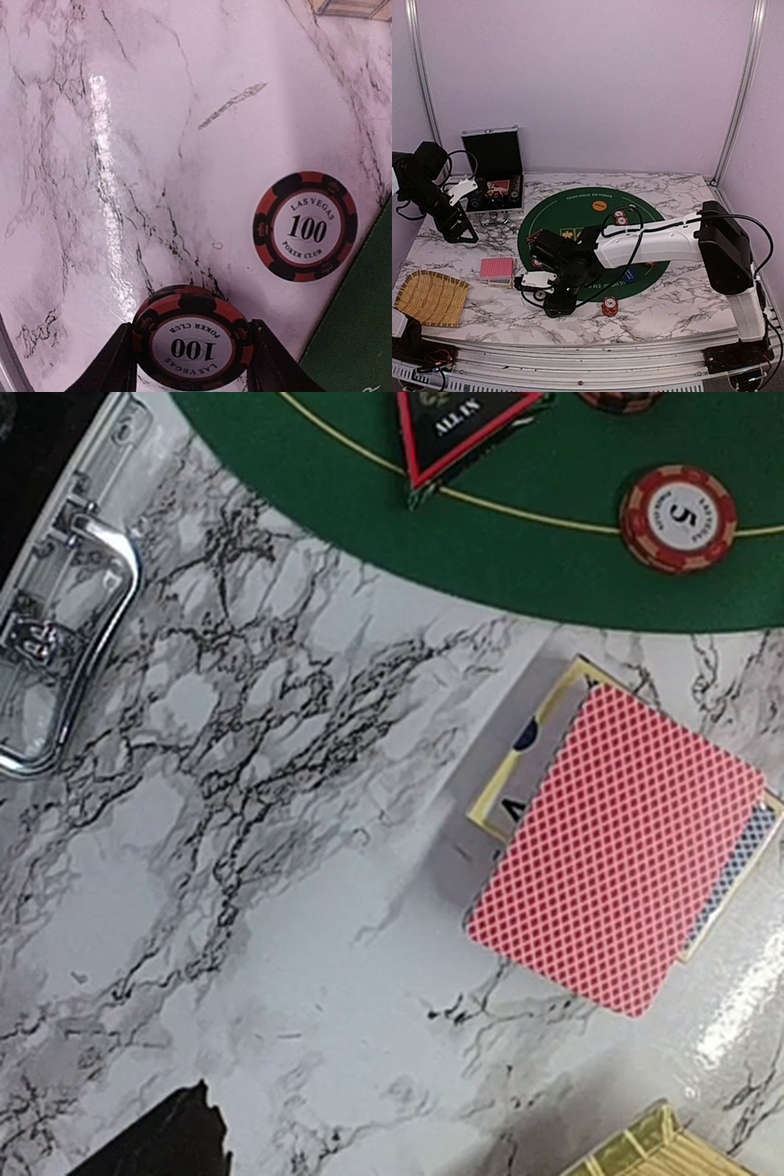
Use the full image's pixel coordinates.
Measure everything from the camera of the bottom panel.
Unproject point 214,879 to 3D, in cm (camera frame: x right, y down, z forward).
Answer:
(-6.8, 3.6, 27.8)

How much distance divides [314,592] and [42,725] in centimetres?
12.7

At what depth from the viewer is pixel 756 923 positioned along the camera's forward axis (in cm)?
24.7

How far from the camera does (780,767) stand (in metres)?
0.25

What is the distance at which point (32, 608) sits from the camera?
0.27 metres

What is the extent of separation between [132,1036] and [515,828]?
0.593 feet

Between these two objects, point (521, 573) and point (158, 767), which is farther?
point (158, 767)

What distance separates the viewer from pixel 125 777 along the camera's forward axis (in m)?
0.28

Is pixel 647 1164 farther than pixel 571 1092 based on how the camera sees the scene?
No

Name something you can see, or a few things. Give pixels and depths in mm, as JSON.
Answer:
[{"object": "red-backed cards", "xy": [622, 846], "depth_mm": 220}, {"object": "triangular all-in marker", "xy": [458, 417], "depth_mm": 251}]

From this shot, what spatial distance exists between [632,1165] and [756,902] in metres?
0.11

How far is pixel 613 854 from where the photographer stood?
22.0 cm

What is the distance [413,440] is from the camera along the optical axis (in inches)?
9.98

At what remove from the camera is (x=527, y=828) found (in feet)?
0.74

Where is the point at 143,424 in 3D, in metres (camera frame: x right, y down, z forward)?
(-0.109, -0.146, 0.279)

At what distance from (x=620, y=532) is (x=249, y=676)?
14.6 centimetres

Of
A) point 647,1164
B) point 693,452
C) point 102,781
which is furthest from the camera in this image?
point 102,781

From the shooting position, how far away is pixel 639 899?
0.719ft
